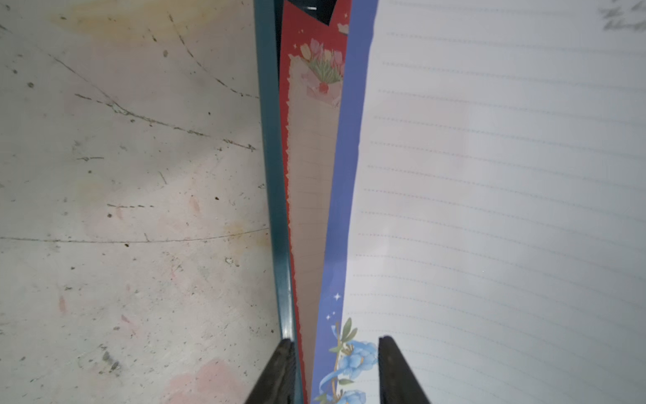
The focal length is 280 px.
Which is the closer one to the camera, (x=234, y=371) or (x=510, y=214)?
(x=510, y=214)

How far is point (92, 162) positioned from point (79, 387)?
0.118m

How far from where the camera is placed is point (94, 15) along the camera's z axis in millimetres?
147

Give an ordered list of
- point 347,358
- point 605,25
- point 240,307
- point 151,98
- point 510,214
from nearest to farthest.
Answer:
point 605,25 < point 510,214 < point 347,358 < point 151,98 < point 240,307

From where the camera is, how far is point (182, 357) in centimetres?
18.6

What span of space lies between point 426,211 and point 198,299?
151mm

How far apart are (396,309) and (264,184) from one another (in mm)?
112

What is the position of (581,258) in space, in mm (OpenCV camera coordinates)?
(98, 20, 101)

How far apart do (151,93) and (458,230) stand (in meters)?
0.174

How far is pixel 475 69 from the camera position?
9.7 cm

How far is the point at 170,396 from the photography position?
0.614ft

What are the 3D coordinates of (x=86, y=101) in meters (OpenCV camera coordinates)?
(-0.122, -0.049, 0.150)

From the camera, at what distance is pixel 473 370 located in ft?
0.450

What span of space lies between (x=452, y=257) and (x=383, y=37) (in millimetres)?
90

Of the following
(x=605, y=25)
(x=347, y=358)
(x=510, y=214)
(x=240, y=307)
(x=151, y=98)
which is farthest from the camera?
(x=240, y=307)

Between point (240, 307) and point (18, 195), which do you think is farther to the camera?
point (240, 307)

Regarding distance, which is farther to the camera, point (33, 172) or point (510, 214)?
point (33, 172)

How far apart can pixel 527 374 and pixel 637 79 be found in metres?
0.119

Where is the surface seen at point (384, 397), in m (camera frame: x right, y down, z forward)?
(0.019, 0.055, 0.085)

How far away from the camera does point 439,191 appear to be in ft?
0.377

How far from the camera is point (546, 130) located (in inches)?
3.73

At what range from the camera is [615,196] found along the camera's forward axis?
0.091 metres

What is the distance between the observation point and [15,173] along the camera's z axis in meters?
0.143
